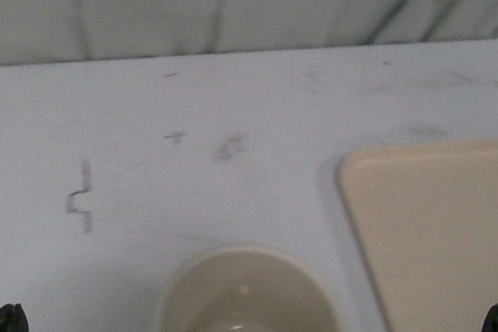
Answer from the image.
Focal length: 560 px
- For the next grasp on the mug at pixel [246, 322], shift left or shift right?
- Right for the mug.
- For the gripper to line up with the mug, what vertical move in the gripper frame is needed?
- 18.2 cm down in the wrist view.
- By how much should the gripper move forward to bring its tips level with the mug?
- The mug is 19.0 cm ahead.
